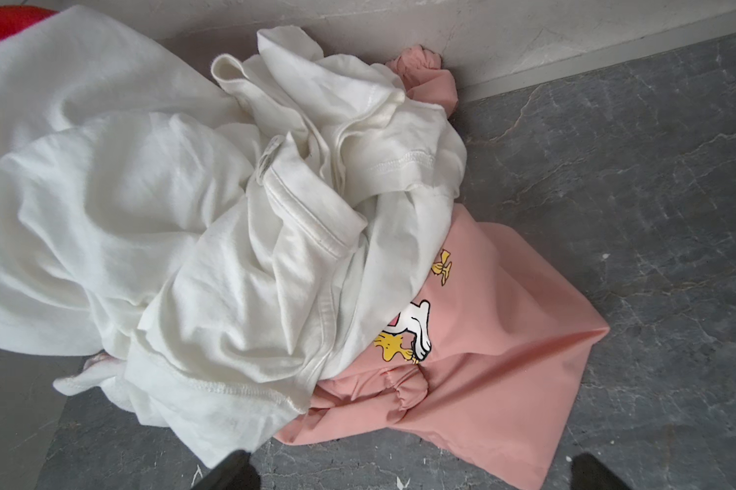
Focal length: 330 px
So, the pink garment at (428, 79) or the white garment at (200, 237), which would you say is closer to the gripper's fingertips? white garment
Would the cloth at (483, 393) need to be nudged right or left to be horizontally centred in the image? left
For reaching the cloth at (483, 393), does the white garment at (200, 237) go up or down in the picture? down
